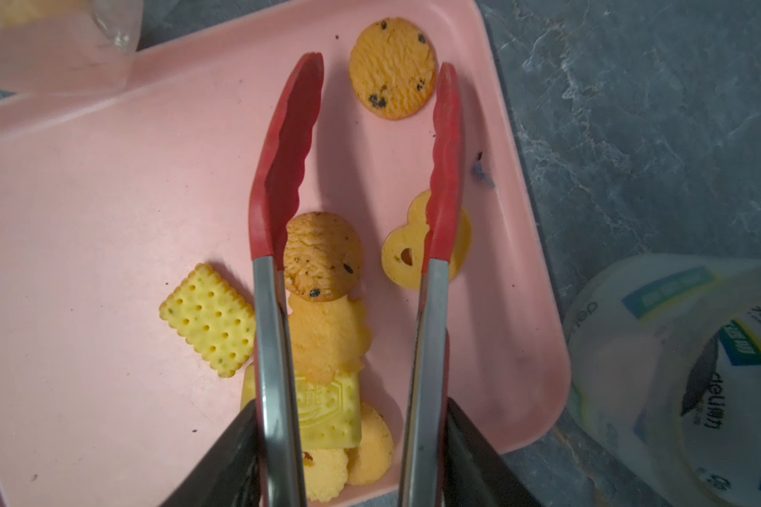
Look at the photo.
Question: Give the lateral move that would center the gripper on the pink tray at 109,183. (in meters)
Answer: left by 0.122m

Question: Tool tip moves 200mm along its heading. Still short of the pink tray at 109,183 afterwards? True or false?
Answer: false

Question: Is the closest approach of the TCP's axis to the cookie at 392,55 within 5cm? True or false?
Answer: false

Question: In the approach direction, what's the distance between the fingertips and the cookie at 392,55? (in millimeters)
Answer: 102mm

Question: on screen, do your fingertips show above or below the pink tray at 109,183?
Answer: below

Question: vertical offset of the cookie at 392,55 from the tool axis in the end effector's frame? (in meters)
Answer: up by 0.104m

